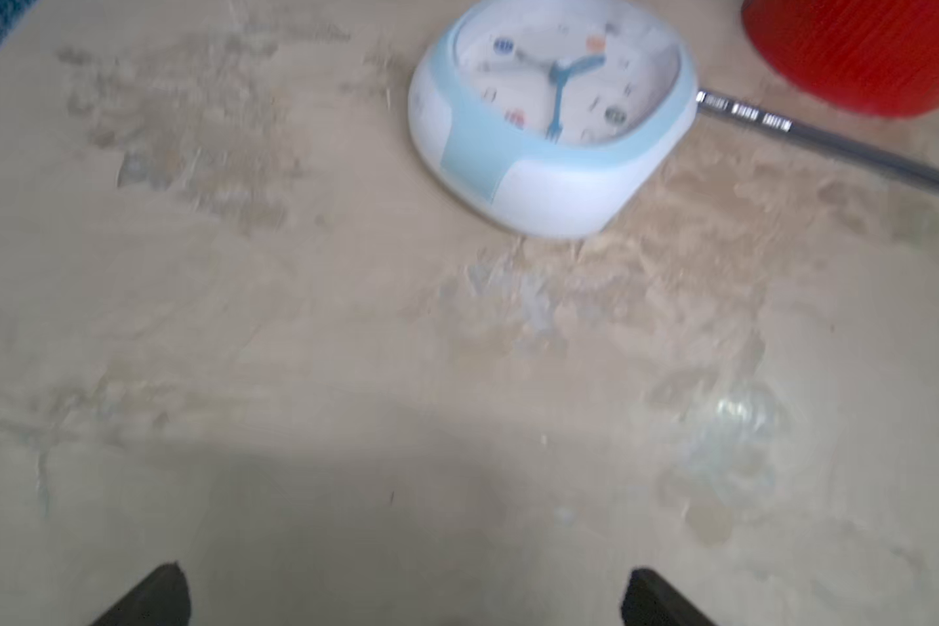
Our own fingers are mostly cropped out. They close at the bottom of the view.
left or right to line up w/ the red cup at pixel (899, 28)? Right.
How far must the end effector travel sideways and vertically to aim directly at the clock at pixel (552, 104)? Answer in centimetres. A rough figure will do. 5 cm to the right; 9 cm up.
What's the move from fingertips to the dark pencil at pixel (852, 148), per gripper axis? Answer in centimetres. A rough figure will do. 19 cm to the right; 7 cm up; 15 cm forward.
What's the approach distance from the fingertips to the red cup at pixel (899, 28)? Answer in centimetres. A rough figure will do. 15 cm.
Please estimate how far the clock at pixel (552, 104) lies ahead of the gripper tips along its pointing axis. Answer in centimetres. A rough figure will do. 11 cm.
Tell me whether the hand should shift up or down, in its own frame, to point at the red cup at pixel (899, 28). Up.
